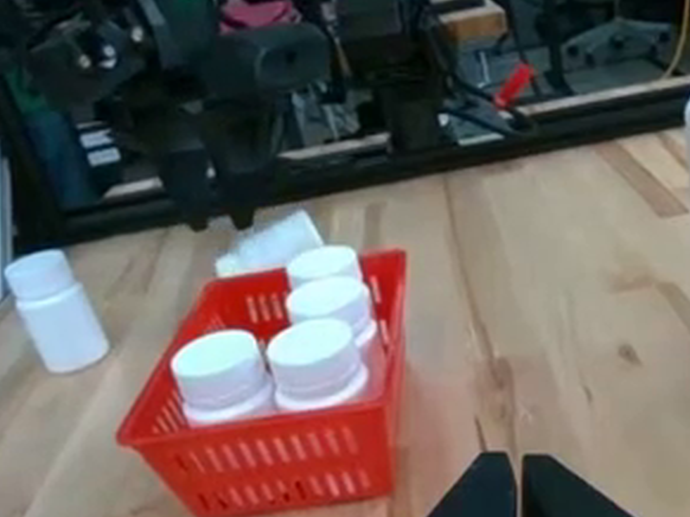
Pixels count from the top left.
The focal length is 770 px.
Looking at the bottle seen at (60, 318), how wide is it?
~4.1 centimetres
At what distance from the camera does the basket seen at (285, 461) appear?
~31.5 centimetres
Determine the length of the bottle seen at (60, 318).
~7.5 centimetres
Distance of the basket seen at (285, 461) relative to the bottle seen at (60, 318)?
~25.1 centimetres
